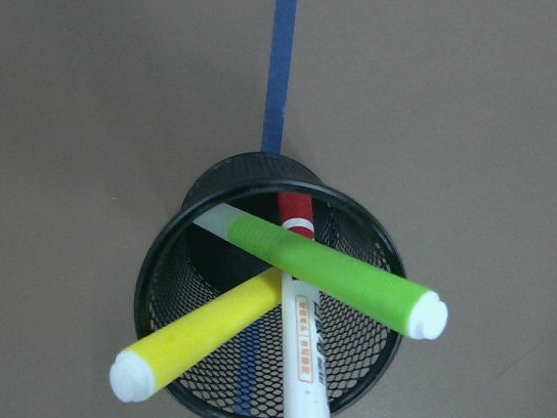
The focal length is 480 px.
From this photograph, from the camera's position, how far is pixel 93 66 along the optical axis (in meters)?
0.22

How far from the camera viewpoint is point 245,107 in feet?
0.76

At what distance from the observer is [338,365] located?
0.643ft

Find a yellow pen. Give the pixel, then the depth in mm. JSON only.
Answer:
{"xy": [202, 339], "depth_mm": 141}

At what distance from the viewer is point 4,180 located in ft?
0.76

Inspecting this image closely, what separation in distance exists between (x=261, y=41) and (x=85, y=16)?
0.08 metres

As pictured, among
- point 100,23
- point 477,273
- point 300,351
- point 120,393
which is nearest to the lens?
point 120,393

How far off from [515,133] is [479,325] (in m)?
0.11

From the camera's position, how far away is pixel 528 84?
9.52 inches

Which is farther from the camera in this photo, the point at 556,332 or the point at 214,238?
the point at 556,332

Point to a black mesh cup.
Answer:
(163, 289)

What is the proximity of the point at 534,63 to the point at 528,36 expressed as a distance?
1.4 cm

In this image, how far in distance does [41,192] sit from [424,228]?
198mm

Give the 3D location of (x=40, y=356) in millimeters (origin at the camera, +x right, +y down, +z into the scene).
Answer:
(-128, 79, 255)

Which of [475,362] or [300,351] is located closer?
[300,351]

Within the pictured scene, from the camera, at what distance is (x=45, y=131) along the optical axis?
22.7 cm

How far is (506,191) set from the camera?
0.835ft

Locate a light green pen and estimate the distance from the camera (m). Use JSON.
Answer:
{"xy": [327, 266], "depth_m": 0.149}

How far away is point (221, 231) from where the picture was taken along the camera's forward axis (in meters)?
0.18

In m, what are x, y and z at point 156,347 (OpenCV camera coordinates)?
(-0.033, 0.037, 0.128)
